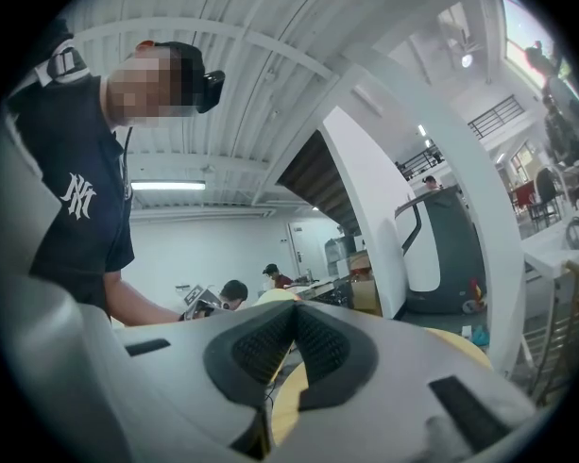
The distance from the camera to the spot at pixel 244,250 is 128.6 in.
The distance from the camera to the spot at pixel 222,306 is 11.5 in.
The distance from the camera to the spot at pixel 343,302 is 38.2 in.
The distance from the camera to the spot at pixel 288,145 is 67.9 in.
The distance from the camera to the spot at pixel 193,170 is 77.5 in.
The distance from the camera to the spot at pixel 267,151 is 80.4 in.
